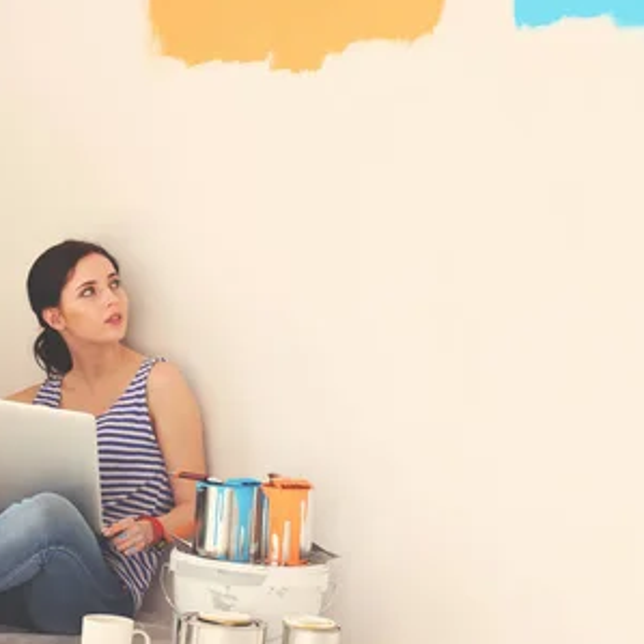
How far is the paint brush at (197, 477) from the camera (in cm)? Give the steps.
Opposite edges: (172, 472), (222, 484)
Actual span parallel to the image plane ~ 8.7 cm
Span in the image = sqrt((222 - 172)**2 + (484 - 472)**2) = 51 px
Focal length ~ 1450 px
Depth = focal length * actual span / span in the image = 1450 * 8.7 / 51 = 247.4 cm
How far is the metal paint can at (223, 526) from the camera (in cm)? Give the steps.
Opposite edges: (230, 478), (230, 562)
Actual span parallel to the image plane ~ 14.0 cm
Span in the image = 562 - 478 = 84 px
Depth = focal length * actual span / span in the image = 1450 * 14.0 / 84 = 241.7 cm
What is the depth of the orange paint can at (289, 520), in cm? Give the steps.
Opposite edges: (285, 476), (284, 566)
Actual span parallel to the image plane ~ 15.1 cm
Span in the image = sqrt((285 - 284)**2 + (566 - 476)**2) = 90 px
Depth = focal length * actual span / span in the image = 1450 * 15.1 / 90 = 243.3 cm
